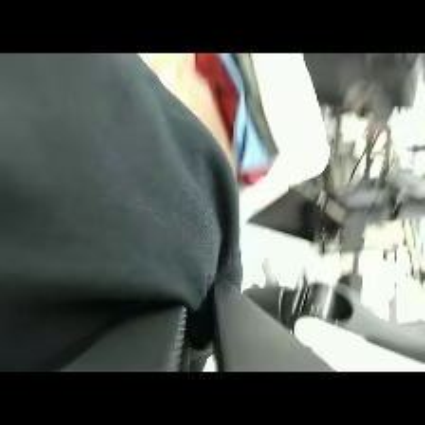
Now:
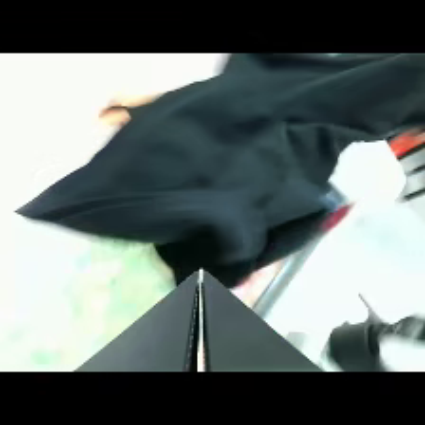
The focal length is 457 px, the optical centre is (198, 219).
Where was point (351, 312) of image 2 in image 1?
[260, 283]
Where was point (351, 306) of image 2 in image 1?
[260, 277]
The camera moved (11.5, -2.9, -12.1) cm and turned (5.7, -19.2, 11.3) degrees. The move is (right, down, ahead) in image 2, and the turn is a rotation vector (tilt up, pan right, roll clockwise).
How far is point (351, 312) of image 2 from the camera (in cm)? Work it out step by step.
Match in image 1: (260, 283)
Lens distortion: small
With the camera's turn undone = (260, 283) rotated by (-5.7, 19.2, -11.3) degrees = (451, 309)
Disparity in x = 451 − 351 = 100 px
Pixels from centre = 451 − 198 = 253 px
Depth = (focal length × move right − pixels from centre × move ahead) ÷ disparity = (457 × 11.5 − 253 × (-12.1)) ÷ 100 = (5255.5 − (-3061.3)) ÷ 100 = 8316.8 ÷ 100 = 83.2 cm
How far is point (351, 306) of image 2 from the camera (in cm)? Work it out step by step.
Match in image 1: (260, 277)
Lens distortion: small
With the camera's turn undone = (260, 277) rotated by (-5.7, 19.2, -11.3) degrees = (449, 302)
Disparity in x = 449 − 351 = 98 px
Pixels from centre = 449 − 198 = 251 px
Depth = (focal length × move right − pixels from centre × move ahead) ÷ disparity = (457 × 11.5 − 251 × (-12.1)) ÷ 98 = (5255.5 − (-3037.1)) ÷ 98 = 8292.6 ÷ 98 = 84.6 cm
